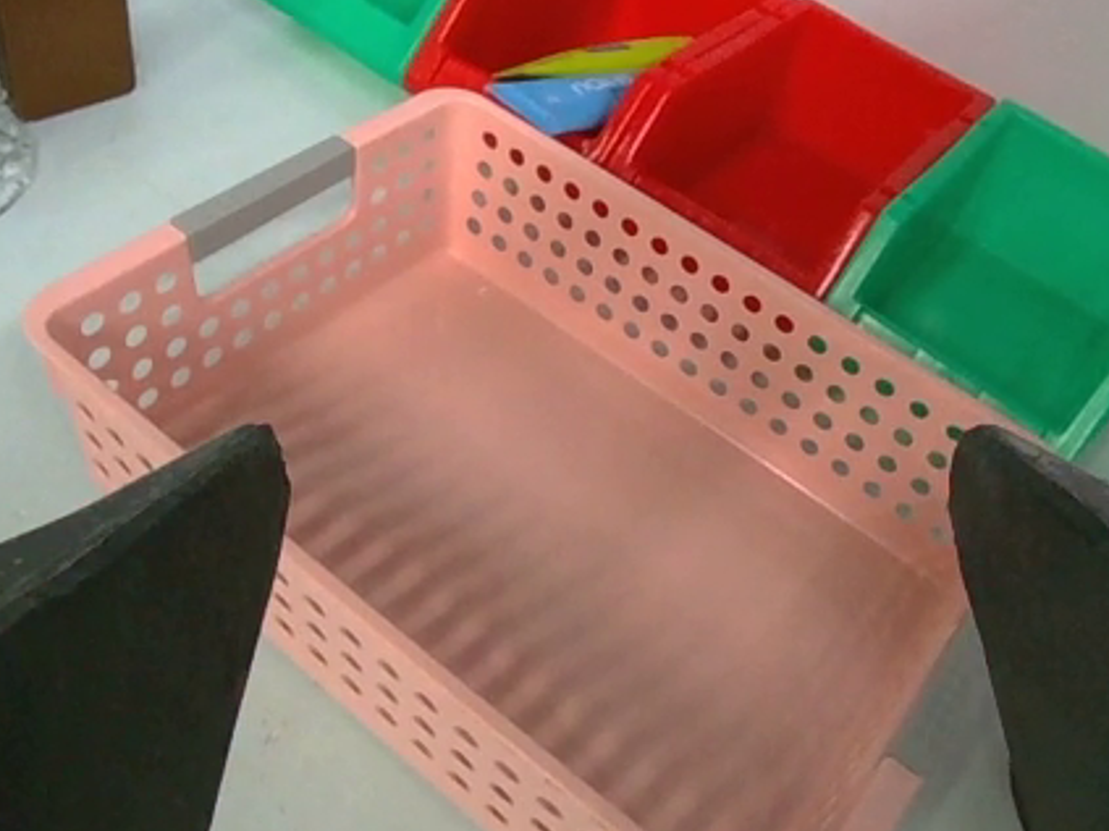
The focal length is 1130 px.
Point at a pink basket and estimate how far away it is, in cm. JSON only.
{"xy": [546, 475], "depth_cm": 44.2}
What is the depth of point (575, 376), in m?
0.48
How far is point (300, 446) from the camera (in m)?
0.43
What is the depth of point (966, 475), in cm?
14.5
